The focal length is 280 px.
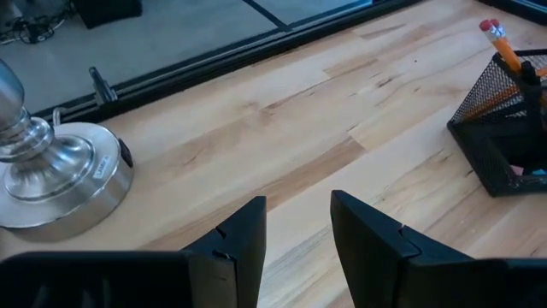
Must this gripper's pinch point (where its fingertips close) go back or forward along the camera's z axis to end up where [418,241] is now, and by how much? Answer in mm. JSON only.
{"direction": "back", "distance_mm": 45}

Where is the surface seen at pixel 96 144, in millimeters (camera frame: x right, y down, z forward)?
(-186, -13, 284)

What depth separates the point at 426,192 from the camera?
0.938 feet

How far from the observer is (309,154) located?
1.046ft

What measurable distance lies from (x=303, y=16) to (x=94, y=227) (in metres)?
2.38

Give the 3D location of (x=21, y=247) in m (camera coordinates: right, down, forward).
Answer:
(-0.235, 0.084, 0.254)

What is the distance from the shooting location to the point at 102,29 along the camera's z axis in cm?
219.0

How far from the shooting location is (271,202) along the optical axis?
0.28 metres

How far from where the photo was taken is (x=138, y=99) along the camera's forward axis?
369mm

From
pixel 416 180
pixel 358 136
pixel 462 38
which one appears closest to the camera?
pixel 416 180

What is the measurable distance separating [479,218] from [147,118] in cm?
39.2

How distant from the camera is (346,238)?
0.290 ft

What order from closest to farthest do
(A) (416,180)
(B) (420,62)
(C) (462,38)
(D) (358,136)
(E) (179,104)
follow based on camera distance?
(A) (416,180), (D) (358,136), (E) (179,104), (B) (420,62), (C) (462,38)

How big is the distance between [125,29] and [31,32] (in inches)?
26.73

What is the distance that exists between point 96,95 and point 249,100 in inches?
7.61

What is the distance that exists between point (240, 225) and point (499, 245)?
284 mm

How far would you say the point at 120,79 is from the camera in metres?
1.78

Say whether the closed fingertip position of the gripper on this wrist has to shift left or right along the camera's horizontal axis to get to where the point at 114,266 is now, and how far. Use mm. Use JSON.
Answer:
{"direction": "left", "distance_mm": 30}

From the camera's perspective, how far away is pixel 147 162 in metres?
0.31

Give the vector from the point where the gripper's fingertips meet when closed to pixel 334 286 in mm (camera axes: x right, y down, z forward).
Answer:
(40, 90, 122)

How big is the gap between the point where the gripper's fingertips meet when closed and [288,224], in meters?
0.16

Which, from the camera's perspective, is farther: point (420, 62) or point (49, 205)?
point (420, 62)

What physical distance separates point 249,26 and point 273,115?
81.82 inches

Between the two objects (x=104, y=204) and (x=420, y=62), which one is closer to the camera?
(x=104, y=204)

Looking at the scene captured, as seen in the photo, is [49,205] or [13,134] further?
[49,205]

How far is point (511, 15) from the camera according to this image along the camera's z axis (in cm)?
51.7

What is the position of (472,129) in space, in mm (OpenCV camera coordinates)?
(228, -31, 317)
